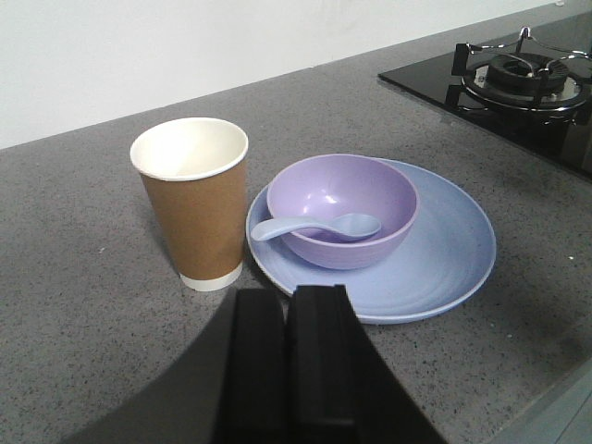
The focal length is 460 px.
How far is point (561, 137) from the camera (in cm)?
60.3
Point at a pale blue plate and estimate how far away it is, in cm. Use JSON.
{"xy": [443, 264], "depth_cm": 41.6}
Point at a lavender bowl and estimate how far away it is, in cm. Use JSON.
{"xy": [342, 209], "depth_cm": 47.2}
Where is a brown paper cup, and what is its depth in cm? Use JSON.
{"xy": [195, 204], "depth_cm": 33.5}
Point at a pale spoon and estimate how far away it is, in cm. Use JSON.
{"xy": [315, 223], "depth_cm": 38.9}
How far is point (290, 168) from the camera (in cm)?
44.7
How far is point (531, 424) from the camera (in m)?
0.320
